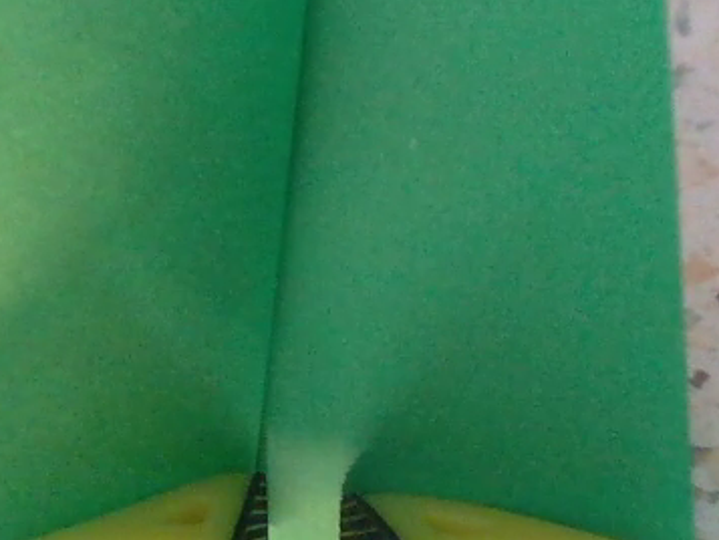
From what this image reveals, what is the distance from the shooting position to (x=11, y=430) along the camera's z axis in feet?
0.300

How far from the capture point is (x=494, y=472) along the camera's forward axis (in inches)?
3.11

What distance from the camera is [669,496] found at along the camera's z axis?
0.241ft

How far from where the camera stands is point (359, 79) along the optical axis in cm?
6.6

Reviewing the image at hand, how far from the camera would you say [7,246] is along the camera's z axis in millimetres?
89

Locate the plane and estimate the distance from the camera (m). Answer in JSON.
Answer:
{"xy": [470, 129], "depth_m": 0.064}

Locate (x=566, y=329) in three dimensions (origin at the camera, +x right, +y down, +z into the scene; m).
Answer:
(0.018, 0.005, 0.069)

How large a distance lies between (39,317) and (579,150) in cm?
6.2

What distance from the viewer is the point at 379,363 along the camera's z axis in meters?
0.079

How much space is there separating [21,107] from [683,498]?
3.01 inches

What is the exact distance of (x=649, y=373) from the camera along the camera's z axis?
0.068 m

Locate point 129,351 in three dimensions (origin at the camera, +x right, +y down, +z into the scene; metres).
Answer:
(-0.026, 0.009, 0.089)

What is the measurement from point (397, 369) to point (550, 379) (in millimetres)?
15

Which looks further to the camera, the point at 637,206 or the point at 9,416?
the point at 9,416

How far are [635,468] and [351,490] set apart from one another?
1.20 inches

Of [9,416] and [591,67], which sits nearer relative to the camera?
[591,67]

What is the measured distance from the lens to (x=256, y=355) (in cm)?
8.7

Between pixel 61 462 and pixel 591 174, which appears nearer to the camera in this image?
pixel 591 174
